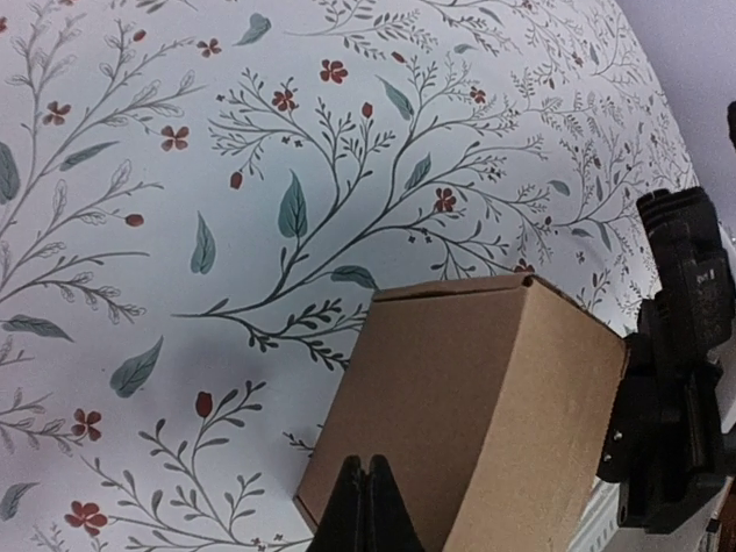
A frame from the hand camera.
[request] Tell me the distance from the viewpoint to the surface at (x=615, y=316). In centimeters, please. No need to be exact. Return JSON.
[reply] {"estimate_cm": 29}
[request] How far apart are the surface at (x=584, y=434) and the surface at (x=91, y=72) in real space, point to point (centimeters)? No need to be exact. Return JSON.
[reply] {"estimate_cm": 26}
[request] Compute the depth of the surface at (x=649, y=325) in camera coordinates. In centimeters, please. No need to be exact. Return JSON.
[reply] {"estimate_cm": 15}
[request] How far is the surface at (x=226, y=83) from me, looking through this camera (centimeters)? No need to be exact. Return JSON.
[reply] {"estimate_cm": 17}
[request] distance camera the surface at (x=526, y=187)
In centimeters, please. No need to be exact. Return JSON.
[reply] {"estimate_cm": 25}
[request] Need the closer of the surface at (x=584, y=434) and the surface at (x=91, y=72) to the camera. Return JSON.
[reply] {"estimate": "surface at (x=584, y=434)"}
